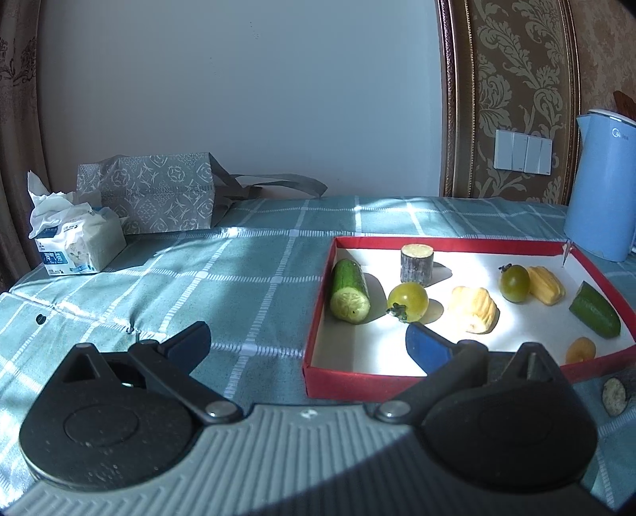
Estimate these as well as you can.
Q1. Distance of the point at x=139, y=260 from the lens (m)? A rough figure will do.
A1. 0.38

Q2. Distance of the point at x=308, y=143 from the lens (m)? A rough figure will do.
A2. 0.65

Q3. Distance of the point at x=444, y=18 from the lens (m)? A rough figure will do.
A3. 0.41

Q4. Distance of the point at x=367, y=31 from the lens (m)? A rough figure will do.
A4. 0.51

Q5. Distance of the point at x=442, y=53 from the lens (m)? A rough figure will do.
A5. 0.45

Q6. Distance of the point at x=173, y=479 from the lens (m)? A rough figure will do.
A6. 0.04

